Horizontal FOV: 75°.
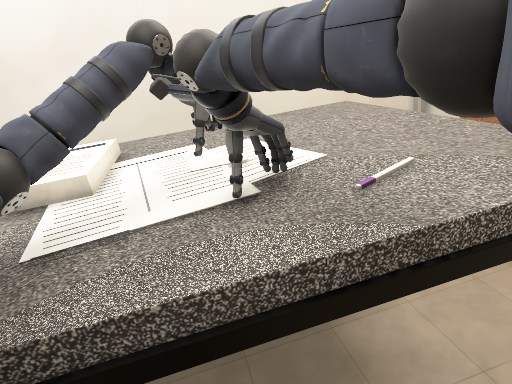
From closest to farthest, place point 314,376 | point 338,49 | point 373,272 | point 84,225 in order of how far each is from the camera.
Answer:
1. point 338,49
2. point 373,272
3. point 84,225
4. point 314,376

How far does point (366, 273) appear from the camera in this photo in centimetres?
39.5

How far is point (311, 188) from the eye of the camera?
55.4cm

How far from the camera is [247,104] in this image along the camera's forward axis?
1.485 ft

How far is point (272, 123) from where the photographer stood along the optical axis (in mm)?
497

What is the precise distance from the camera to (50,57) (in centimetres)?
135.0

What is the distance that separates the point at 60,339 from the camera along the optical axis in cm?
31.5

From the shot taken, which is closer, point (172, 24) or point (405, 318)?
point (405, 318)

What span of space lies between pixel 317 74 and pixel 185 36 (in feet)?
0.667

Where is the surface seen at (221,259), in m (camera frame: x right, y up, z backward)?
(-0.041, -0.080, -0.392)

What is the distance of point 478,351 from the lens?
3.559 feet

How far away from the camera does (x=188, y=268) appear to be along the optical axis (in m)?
0.384

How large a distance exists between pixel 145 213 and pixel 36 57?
3.982 ft

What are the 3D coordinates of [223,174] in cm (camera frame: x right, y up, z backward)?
(-6.5, 3.5, -66.4)

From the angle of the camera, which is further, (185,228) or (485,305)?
(485,305)

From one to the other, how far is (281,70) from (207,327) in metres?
0.271

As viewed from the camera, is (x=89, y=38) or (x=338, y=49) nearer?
(x=338, y=49)

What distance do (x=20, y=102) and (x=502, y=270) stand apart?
7.075 feet

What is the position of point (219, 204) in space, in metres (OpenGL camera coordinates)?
(-0.059, -0.020, -0.531)

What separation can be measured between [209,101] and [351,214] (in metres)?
0.241

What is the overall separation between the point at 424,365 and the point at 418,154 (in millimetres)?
796

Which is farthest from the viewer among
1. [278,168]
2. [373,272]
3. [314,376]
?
[314,376]

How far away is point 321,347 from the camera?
3.879 feet
